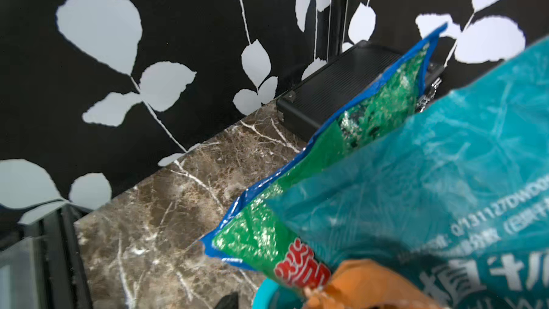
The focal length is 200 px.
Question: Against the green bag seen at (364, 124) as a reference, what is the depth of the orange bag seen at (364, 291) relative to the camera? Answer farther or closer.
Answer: closer

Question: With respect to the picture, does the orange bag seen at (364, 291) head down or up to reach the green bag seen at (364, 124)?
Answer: up

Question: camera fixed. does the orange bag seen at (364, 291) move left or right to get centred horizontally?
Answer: left

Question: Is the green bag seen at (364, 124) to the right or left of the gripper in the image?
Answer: right

